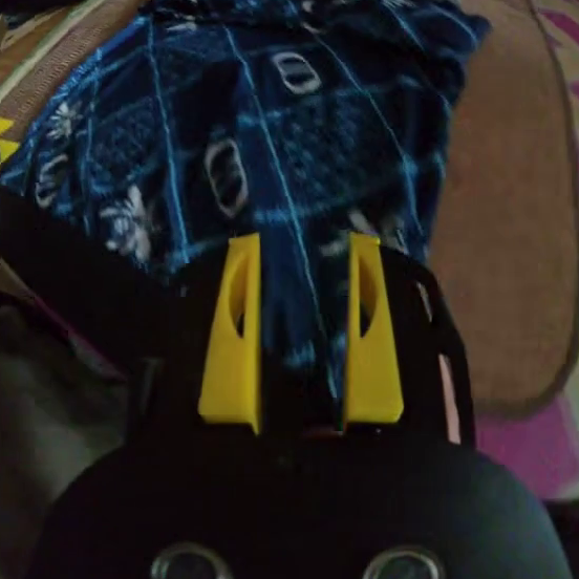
(1) Work out how much farther the surface at (87, 63) lies from the camera than the surface at (490, 366) does. [mm]
Solution: 97 millimetres
(2) What's the camera's distance to the surface at (430, 43) (mm)?
Solution: 279 millimetres
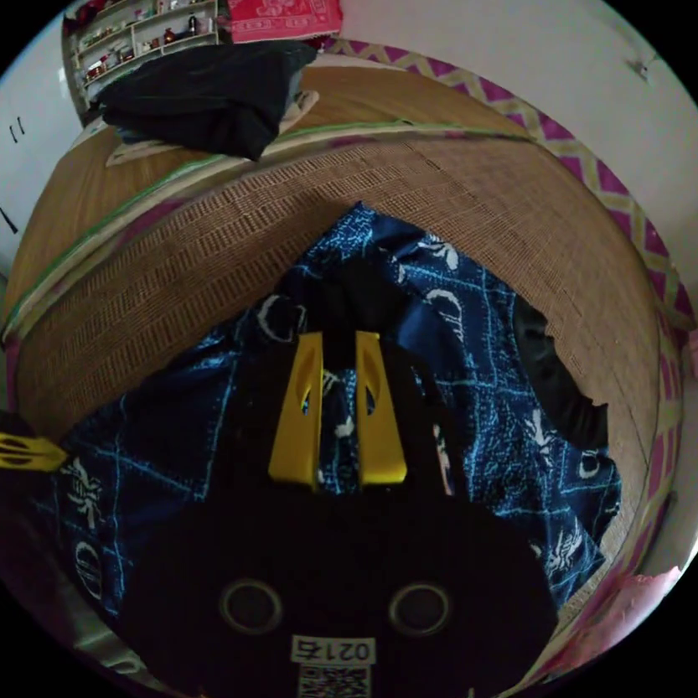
(3) What's the camera's distance to the surface at (522, 276) (mm)?
Solution: 260 millimetres
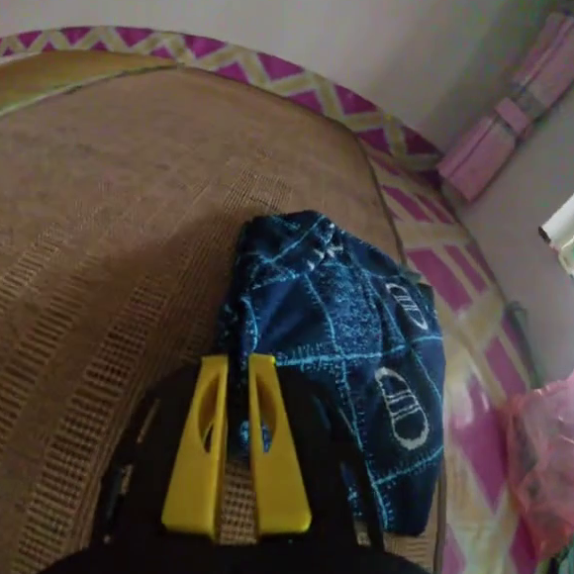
(4) What's the camera's distance to the surface at (195, 190) (mm)?
Solution: 388 millimetres
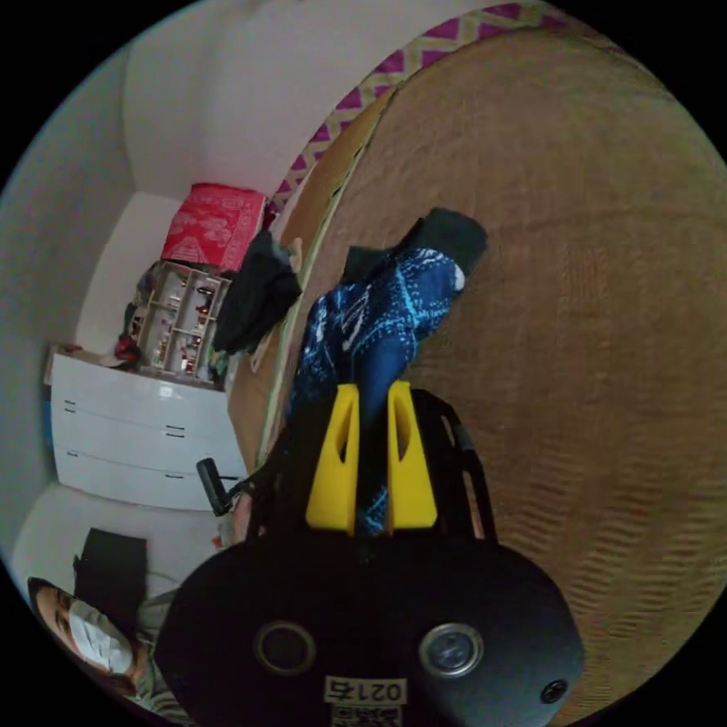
(5) What's the camera's distance to the surface at (294, 184) (mm)?
Solution: 2008 millimetres
